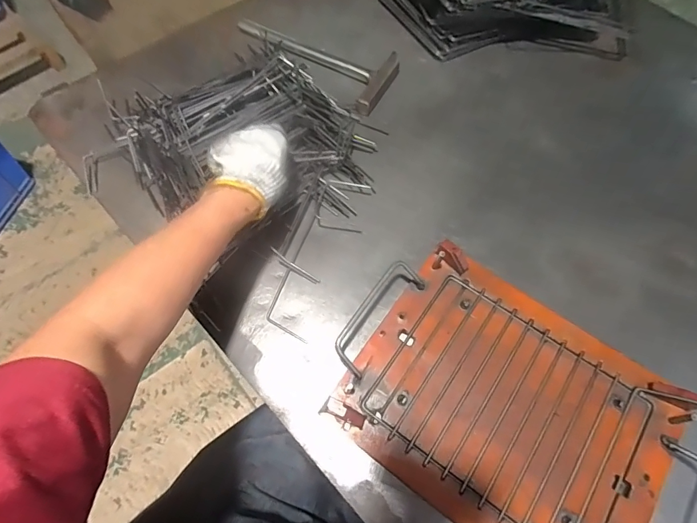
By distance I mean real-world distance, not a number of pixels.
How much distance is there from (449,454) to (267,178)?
13.02 inches

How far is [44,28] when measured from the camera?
167.7 cm

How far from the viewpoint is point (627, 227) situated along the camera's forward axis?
0.564 metres

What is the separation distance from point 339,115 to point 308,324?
0.964 feet

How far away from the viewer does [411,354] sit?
470mm

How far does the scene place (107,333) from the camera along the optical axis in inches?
11.24

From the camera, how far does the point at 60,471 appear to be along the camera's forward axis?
0.200 meters

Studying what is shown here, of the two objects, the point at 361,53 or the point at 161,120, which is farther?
the point at 361,53

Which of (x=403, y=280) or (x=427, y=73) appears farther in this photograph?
(x=427, y=73)

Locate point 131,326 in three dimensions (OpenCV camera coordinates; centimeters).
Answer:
(-15.6, 4.6, 30.1)

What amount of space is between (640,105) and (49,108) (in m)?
0.889

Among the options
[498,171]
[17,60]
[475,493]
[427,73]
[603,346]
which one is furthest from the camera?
[17,60]

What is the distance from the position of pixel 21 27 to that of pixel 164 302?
1905mm

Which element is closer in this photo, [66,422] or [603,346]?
[66,422]

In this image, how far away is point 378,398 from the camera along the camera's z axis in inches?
17.63

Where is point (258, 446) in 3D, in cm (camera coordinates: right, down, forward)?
(-11.2, 23.0, 53.2)

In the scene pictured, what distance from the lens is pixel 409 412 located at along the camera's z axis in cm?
44.2

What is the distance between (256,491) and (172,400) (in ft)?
2.341

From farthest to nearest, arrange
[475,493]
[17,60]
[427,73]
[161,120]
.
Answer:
[17,60]
[427,73]
[161,120]
[475,493]

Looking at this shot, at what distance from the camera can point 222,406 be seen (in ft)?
3.661

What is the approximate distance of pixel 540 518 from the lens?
40.7 cm

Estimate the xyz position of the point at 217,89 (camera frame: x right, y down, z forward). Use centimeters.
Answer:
(-17.7, -23.2, 57.4)

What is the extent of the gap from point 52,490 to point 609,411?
1.584 ft
